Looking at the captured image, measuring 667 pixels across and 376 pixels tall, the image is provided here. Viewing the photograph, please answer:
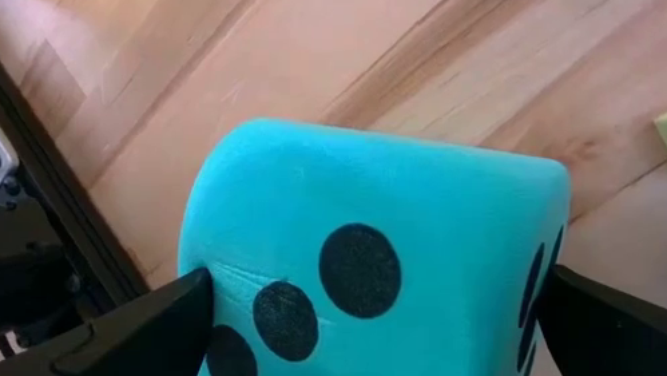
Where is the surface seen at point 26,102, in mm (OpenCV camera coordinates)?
(-161, -45, 228)

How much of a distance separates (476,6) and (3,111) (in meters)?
0.223

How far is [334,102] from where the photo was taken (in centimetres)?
16.0

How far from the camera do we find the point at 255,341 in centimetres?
9.0

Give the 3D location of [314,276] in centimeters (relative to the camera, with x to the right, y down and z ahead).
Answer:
(-0.4, 1.7, 8.3)

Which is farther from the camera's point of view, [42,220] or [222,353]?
[42,220]

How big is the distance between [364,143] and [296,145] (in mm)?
14

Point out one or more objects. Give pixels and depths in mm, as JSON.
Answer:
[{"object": "teal die", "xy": [372, 297], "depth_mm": 77}, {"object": "wooden table", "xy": [441, 56], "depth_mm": 144}]

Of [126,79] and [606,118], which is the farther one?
[126,79]

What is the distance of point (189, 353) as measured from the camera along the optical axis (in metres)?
0.090

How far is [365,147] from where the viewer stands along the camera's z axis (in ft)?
0.266

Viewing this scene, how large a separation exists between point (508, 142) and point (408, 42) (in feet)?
0.154

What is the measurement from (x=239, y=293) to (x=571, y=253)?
0.343 ft

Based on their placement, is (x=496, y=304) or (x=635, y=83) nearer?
(x=496, y=304)

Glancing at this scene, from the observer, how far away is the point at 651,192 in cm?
12.5

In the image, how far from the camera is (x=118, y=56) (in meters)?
0.199

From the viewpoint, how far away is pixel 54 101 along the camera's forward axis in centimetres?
22.0

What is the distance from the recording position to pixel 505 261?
71 millimetres
